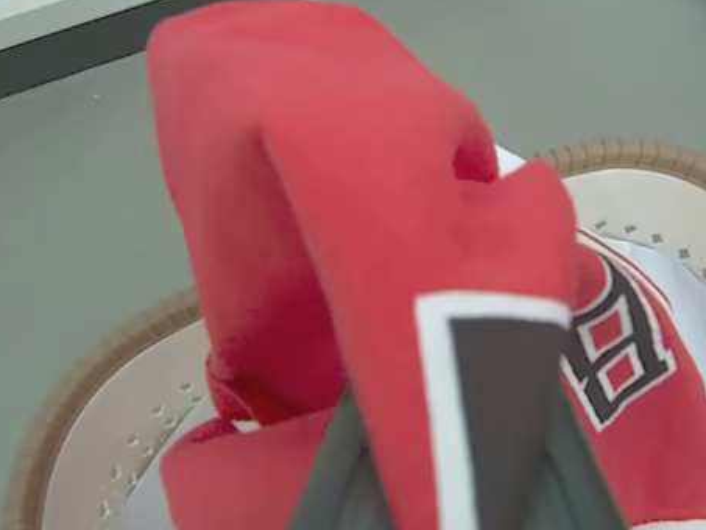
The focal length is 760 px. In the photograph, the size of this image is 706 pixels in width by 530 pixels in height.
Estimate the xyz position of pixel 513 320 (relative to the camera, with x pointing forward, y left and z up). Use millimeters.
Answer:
(73, -16, -5)

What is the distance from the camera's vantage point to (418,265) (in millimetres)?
76

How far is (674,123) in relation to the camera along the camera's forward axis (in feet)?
1.54

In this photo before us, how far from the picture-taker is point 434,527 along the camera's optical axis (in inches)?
2.54

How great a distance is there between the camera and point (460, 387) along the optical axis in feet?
0.23

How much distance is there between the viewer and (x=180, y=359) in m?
0.30

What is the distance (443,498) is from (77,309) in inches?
15.98

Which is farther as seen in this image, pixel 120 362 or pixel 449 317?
pixel 120 362

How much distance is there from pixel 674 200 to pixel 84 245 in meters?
0.32

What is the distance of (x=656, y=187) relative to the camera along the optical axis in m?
0.30

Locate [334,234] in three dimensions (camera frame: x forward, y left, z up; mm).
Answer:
(80, 2, 3)

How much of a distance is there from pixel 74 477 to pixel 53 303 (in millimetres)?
190

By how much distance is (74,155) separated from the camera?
477mm

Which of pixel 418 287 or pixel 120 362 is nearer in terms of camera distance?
pixel 418 287

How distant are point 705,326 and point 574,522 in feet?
0.99

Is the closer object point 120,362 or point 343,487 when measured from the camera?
point 343,487

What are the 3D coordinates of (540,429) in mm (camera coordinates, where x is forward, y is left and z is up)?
(70, -17, -15)

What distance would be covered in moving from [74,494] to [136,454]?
0.128 feet

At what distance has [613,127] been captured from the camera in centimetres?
47.1

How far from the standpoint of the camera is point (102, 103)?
0.49m
